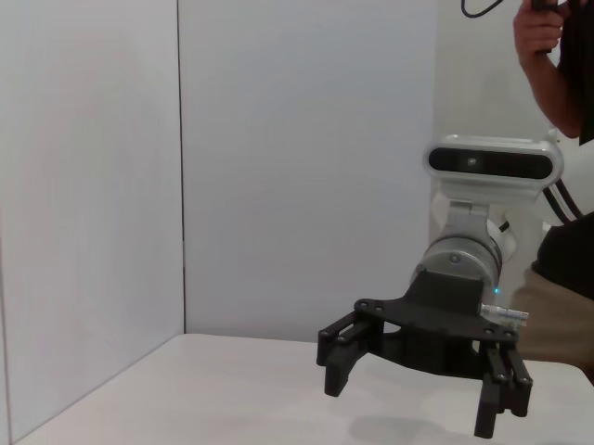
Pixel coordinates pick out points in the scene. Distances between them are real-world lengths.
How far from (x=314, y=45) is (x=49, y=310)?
522 mm

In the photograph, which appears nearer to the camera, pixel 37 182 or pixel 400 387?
pixel 37 182

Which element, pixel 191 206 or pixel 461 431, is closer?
pixel 461 431

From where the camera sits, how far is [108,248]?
68.7 centimetres

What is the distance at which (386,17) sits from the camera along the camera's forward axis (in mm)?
828

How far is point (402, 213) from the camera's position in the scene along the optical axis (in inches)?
33.47

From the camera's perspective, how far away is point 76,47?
2.019ft

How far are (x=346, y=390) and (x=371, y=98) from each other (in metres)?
0.422

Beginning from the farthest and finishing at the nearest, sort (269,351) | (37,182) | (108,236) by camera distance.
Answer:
(269,351)
(108,236)
(37,182)

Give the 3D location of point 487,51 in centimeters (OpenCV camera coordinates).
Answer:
(57.5, -50.9, 166.9)

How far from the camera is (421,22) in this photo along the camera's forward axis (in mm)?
823

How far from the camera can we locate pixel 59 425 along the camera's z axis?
0.585 meters

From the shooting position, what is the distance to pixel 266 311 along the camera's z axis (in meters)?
0.885

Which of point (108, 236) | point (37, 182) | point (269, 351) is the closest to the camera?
point (37, 182)

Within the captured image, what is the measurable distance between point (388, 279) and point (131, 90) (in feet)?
1.494

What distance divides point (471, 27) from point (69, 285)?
145.7 cm

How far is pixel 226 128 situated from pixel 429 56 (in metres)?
0.317

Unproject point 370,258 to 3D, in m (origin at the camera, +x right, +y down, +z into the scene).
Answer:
(0.122, 0.051, 0.861)

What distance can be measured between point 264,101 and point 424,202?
28.6cm

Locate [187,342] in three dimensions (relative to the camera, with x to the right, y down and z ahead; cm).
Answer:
(-15.6, 17.8, 85.4)

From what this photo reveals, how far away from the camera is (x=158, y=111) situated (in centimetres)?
80.5

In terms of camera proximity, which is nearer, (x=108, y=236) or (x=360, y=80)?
(x=108, y=236)

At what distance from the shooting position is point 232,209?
2.884 ft
